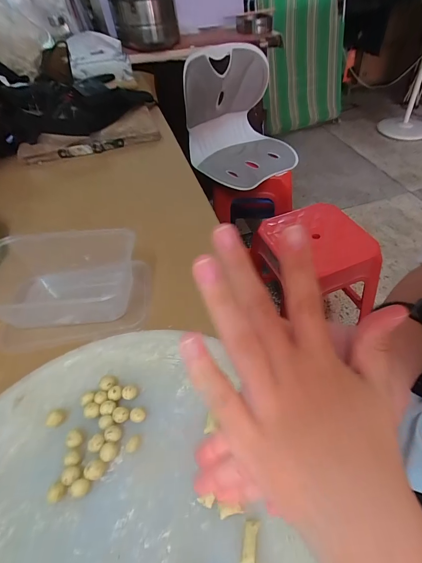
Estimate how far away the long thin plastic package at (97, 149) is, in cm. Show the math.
Edges: (18, 158), (161, 135)
Real size ≈ 31.7 cm
Apparent size = sqrt((161 - 18)^2 + (158 - 135)^2) = 145 px
Focal length ≈ 300 px
Depth = focal length * real size / apparent size = 300 * 31.7 / 145 = 65.6 cm
